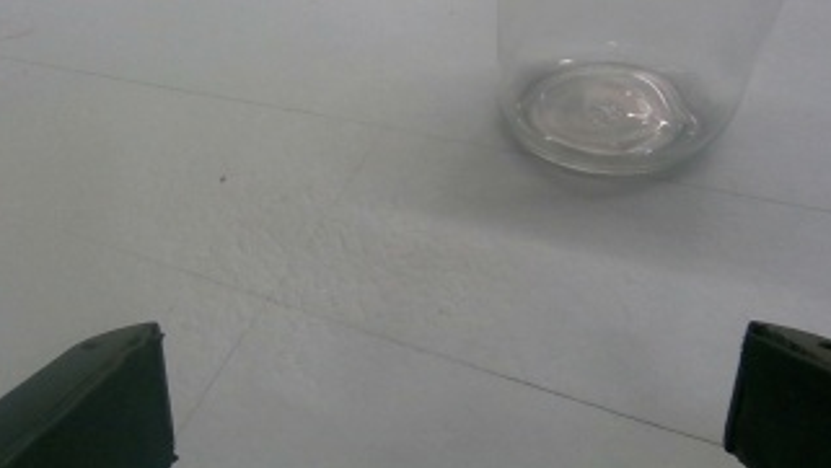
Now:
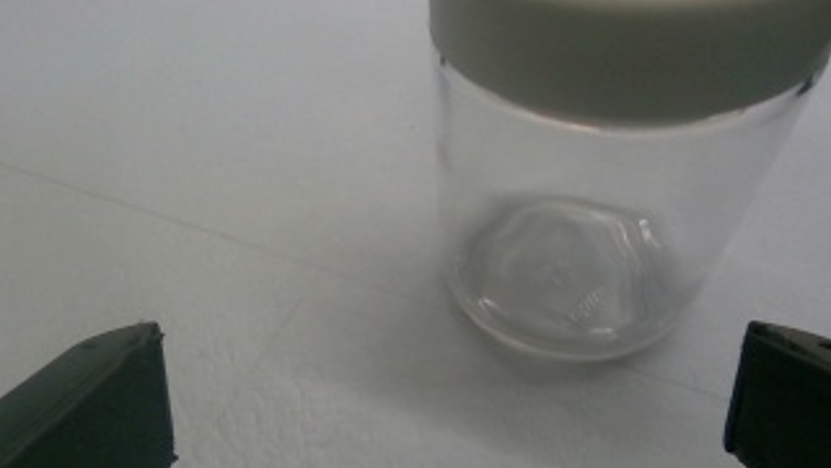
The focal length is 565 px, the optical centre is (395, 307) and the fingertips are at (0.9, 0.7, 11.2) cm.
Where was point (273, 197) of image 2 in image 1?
[330, 76]
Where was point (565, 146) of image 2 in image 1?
out of view
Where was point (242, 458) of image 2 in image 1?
[332, 271]
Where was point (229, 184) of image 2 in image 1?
[287, 69]
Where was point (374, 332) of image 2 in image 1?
[440, 171]
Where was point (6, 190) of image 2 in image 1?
[76, 89]
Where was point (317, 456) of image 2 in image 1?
[400, 264]
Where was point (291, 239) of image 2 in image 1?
[352, 106]
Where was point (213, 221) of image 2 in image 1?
[277, 98]
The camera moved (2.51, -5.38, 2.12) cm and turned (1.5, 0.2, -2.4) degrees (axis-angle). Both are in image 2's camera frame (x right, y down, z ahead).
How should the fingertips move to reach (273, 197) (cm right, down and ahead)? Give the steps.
Match in image 1: (330, 76)
Lens distortion: small
Corrected for the turn = (330, 76) rotated by (-1.5, -0.2, 2.4) degrees = (338, 90)
Disparity in y = 90 - 197 = -107 px
Pixels from centre = 90 - 307 = -217 px
Depth = (focal length · move down - pixels from centre · move ahead) / disparity = (565 · (-5.38) - (-217) · 2.12) / (-107) = (-3039.7 - (-460.04)) / (-107) = -2579.66 / (-107) = 24.1 cm
Right of the camera = (x - centre x) · depth / focal length = (273 - 395) · 24.1 / 565 = -5.2 cm
Down from the camera = (y - centre y) · depth / focal length = (197 - 307) · 24.1 / 565 = -4.7 cm
From the fingertips = (right, down, depth) - fingertips = (-5.2, -4.7, 24.1) - (0.9, 0.7, 11.2) = (-6.1, -5.4, 12.9) cm
Between the fingers? no
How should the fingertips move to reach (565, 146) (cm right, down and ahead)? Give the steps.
Match in image 1: out of view, so can't triangulate
Depth ≈ 15.3 cm
Right of the camera = (x - centre x) · depth / focal length = (565 - 395) · 15.3 / 565 = 4.6 cm
Down from the camera = (y - centre y) · depth / focal length = (146 - 307) · 15.3 / 565 = -4.4 cm
From the fingertips = (right, down, depth) - fingertips = (4.6, -4.4, 15.3) - (0.9, 0.7, 11.2) = (3.7, -5.1, 4.1) cm
Between the fingers? no
